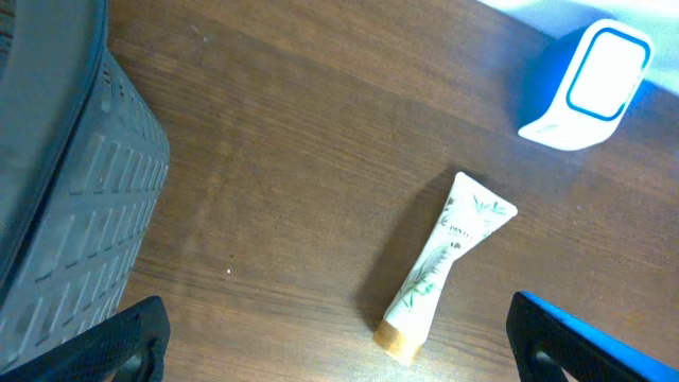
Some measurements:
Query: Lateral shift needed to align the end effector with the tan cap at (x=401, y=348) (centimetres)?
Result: right by 6.3
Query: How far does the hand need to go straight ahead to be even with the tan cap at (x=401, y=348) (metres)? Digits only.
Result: 0.175
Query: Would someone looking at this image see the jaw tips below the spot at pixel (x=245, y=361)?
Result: no
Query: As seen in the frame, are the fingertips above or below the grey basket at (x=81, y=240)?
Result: below
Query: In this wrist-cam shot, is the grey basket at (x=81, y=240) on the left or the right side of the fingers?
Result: left
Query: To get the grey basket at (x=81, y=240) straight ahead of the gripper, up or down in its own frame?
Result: down
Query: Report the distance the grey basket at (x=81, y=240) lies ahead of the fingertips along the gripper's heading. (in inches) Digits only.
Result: 2.6
